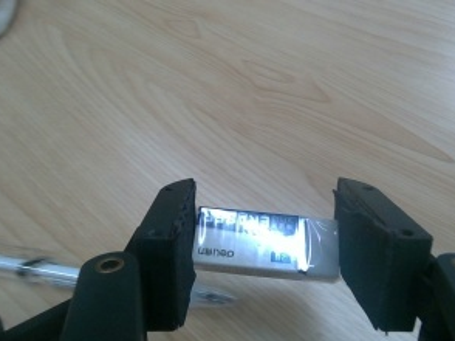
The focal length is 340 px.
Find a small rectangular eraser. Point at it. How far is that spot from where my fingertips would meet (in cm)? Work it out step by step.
Where the fingertips would meet: at (262, 205), depth: about 11.2 cm
Small rectangular eraser: at (265, 245), depth: about 8.4 cm
Forward = object depth - fingertip depth = 8.4 - 11.2 = -2.8 cm
Right of the fingertips: about -0.2 cm
Down from the fingertips: about 0.8 cm
Distance = sqrt(forward^2 + right^2 + down^2) = sqrt((-2.8)^2 + (-0.2)^2 + 0.8^2) = 2.9 cm
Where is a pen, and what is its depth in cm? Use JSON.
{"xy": [25, 267], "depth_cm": 15.0}
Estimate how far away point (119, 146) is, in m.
0.188
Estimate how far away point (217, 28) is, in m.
0.230
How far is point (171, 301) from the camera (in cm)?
7.0
